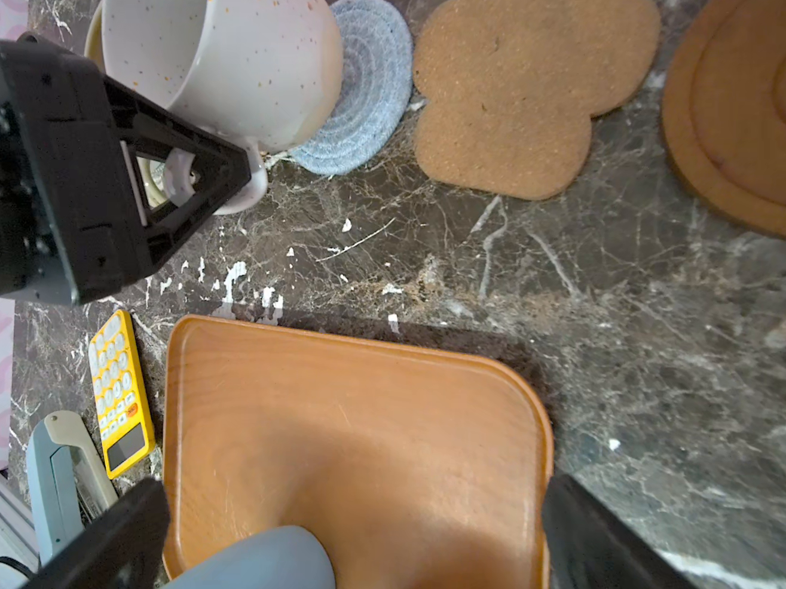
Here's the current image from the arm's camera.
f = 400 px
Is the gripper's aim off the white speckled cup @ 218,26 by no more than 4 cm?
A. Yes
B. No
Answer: B. No
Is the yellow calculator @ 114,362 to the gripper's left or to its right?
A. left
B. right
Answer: A. left
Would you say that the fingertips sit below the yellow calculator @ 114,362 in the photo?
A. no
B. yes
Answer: B. yes
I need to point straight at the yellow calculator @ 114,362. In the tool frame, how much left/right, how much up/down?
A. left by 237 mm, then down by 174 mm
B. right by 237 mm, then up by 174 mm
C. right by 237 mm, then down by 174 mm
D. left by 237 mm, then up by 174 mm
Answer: A. left by 237 mm, then down by 174 mm
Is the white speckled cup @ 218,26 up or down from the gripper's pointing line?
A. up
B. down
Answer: A. up
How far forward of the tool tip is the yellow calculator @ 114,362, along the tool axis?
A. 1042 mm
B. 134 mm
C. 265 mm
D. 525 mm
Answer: C. 265 mm
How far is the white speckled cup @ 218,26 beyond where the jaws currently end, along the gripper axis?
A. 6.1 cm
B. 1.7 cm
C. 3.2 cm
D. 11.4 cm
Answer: D. 11.4 cm
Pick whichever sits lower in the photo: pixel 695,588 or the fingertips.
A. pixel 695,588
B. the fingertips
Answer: A. pixel 695,588
